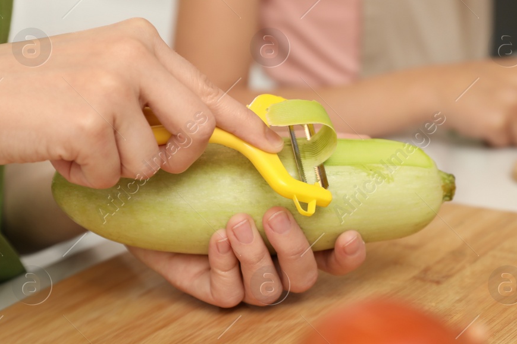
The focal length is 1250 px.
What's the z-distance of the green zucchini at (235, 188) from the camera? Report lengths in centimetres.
62.5 centimetres

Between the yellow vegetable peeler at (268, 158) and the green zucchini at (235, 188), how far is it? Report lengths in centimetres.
3.1 centimetres

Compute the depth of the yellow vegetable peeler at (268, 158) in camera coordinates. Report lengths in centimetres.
60.4 centimetres

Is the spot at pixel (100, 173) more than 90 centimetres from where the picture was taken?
No

